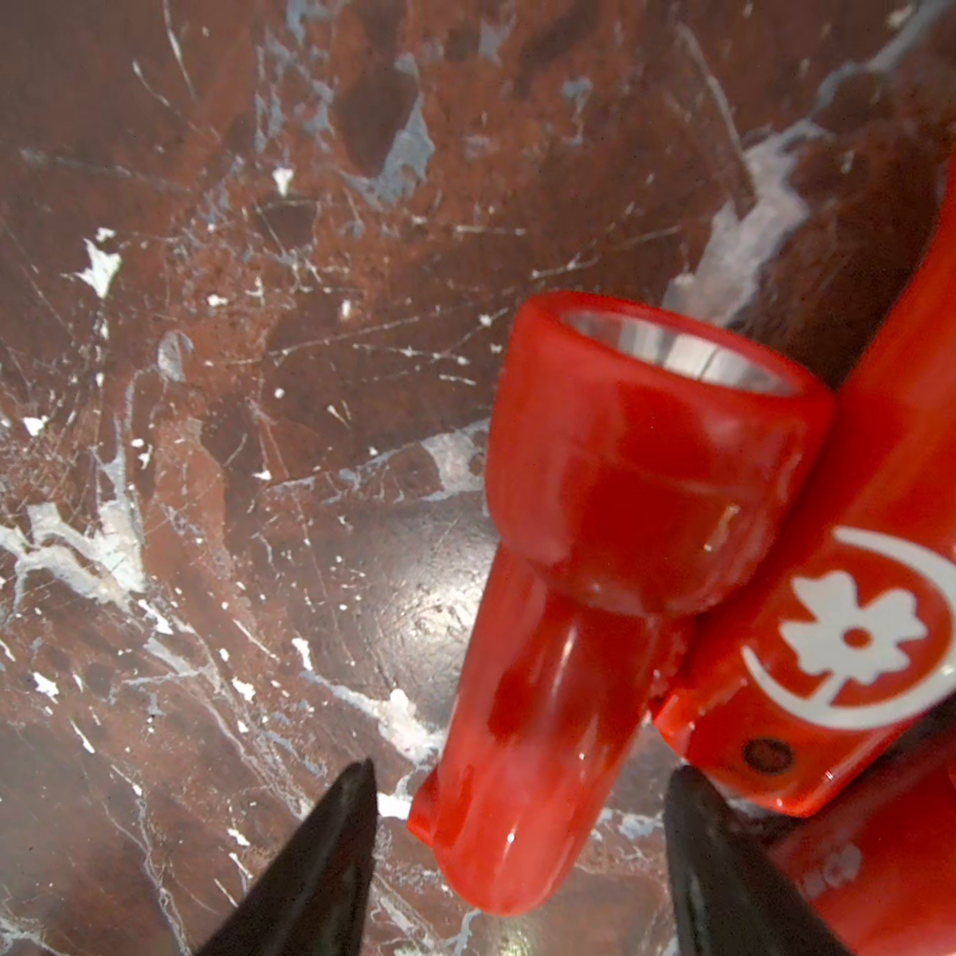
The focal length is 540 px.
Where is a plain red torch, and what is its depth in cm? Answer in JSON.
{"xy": [658, 426], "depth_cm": 6.3}
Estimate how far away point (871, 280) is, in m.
0.09
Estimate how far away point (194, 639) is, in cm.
15.9
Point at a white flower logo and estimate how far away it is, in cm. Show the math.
Location: (844, 645)
Edges: (830, 573), (873, 680)
Size in pixels = √((873 - 830)² + (680 - 573)²) = 115 px
Actual size ≈ 1.7 cm
Depth = focal length · actual size / size in pixels = 540 · 1.7 / 115 = 8.0 cm
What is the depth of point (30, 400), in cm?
14.0
